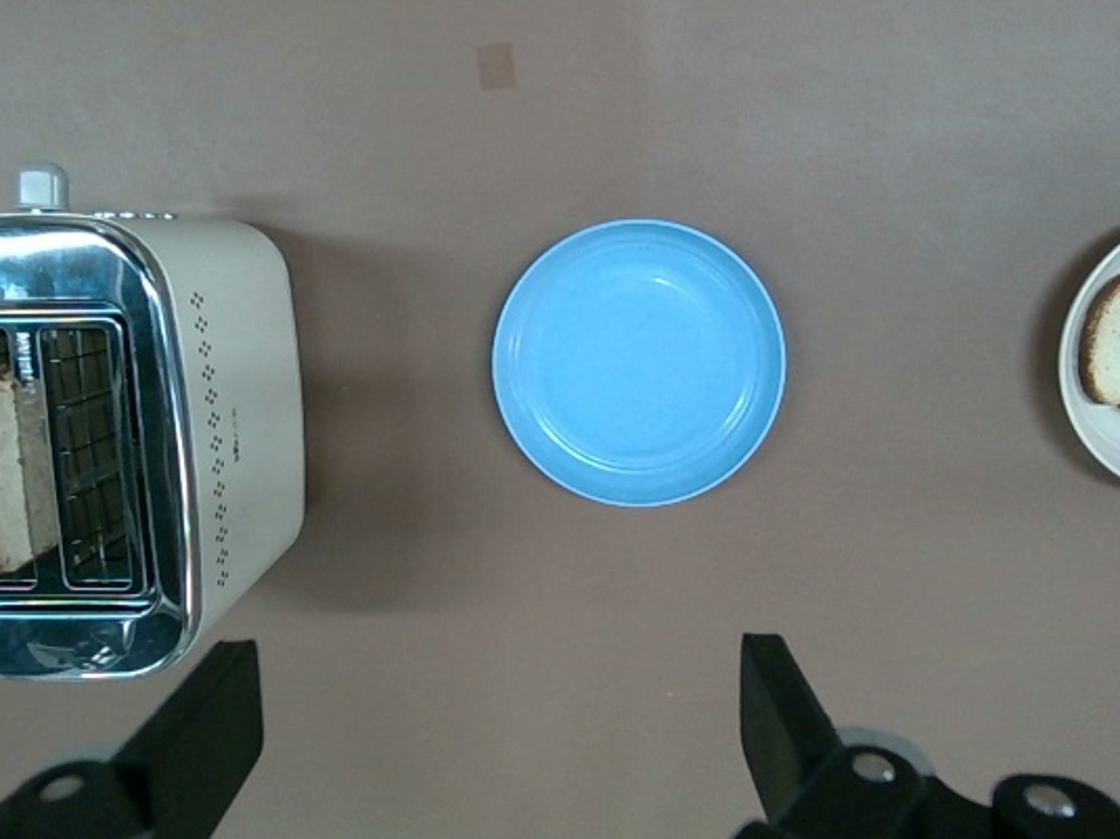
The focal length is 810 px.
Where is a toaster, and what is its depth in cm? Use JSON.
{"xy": [143, 325], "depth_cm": 40.2}
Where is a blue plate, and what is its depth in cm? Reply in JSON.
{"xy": [641, 358], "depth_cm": 56.7}
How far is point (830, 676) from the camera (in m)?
0.60
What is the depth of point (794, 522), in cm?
58.7
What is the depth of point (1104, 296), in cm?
54.2
